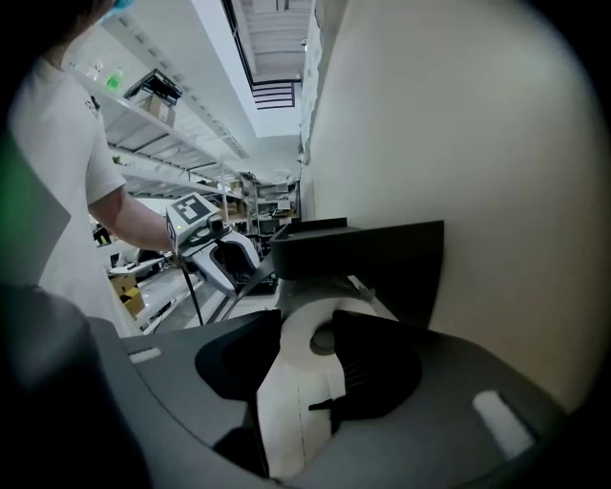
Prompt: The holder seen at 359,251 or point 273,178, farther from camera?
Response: Point 273,178.

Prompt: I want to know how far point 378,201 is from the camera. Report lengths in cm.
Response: 14.1 cm.

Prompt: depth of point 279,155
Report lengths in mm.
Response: 3109 mm.

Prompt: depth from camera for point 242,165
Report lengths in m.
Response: 3.520 m.

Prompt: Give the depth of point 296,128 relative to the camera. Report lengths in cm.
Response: 225.7 cm.

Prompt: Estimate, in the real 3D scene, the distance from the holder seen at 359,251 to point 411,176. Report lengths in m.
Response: 0.081 m.

